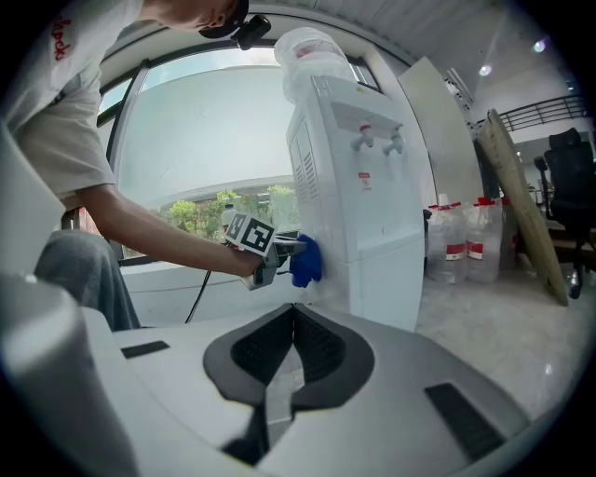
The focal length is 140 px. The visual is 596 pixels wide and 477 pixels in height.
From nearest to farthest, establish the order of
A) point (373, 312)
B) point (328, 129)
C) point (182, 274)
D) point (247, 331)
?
point (247, 331)
point (328, 129)
point (373, 312)
point (182, 274)

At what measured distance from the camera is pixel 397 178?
12.28 inches

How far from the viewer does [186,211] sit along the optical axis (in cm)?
81.3

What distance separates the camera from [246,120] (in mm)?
815

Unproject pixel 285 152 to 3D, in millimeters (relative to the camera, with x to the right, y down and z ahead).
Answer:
(-82, -593, 915)

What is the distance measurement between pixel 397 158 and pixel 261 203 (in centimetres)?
84.1

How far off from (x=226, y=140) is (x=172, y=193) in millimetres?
515

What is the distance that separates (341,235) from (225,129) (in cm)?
107.7

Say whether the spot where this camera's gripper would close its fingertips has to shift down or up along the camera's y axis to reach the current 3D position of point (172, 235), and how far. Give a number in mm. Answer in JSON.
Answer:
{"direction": "up", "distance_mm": 54}

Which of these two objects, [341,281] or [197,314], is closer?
[341,281]

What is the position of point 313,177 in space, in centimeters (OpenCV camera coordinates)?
(4.1, -14.6, 33.8)

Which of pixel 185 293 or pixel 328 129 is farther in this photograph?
pixel 185 293

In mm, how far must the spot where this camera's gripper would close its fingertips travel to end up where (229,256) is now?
208

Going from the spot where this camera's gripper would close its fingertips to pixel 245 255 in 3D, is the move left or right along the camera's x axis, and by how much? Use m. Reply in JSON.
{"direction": "left", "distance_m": 0.102}

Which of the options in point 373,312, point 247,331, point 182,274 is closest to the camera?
point 247,331

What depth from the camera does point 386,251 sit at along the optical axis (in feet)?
0.906

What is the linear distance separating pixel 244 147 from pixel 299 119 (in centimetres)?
68.6

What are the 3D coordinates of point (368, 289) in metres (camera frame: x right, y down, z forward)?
(0.152, 0.115, 0.271)

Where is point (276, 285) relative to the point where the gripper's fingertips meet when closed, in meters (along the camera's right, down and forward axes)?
(-0.085, 0.167, 0.489)

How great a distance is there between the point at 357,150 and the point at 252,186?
29.36 inches

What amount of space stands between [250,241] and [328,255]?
0.182 meters

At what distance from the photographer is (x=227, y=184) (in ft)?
2.734

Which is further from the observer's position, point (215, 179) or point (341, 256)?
point (215, 179)

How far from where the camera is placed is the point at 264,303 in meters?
0.584

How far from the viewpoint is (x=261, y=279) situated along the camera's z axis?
310mm

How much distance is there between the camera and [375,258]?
0.269m

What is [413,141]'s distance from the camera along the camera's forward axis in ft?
3.005
